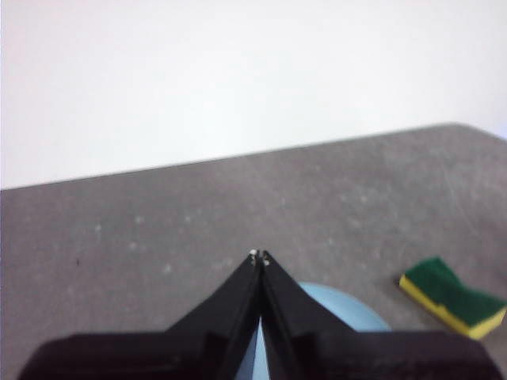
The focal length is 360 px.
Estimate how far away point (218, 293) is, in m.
0.10
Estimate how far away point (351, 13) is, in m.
0.79
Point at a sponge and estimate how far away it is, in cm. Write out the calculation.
Position in the image: (472, 312)
Edge pixels: (439, 317), (461, 283)
Apparent size = sqrt((461 - 439)**2 + (317 - 283)**2) = 40 px
Actual size ~ 5.0 cm
Depth = focal length * actual size / apparent size = 360 * 5.0 / 40 = 45.0 cm
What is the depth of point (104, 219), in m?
0.61
